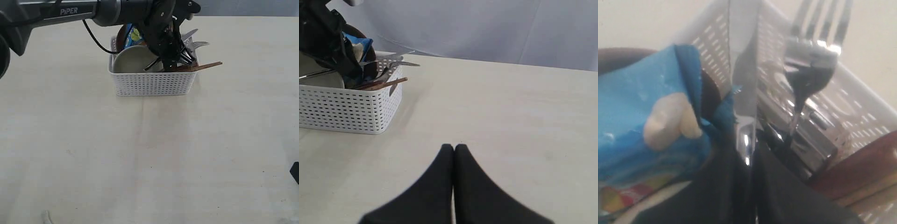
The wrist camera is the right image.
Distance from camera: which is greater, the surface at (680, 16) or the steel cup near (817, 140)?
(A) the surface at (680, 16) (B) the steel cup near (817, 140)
A
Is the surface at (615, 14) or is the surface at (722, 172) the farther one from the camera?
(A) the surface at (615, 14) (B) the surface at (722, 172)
A
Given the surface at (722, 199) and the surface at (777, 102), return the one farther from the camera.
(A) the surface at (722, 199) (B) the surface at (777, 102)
B
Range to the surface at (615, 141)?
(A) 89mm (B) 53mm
A
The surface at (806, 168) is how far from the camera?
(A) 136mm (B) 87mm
A
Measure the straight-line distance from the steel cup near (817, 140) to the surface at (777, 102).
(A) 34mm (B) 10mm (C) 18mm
A
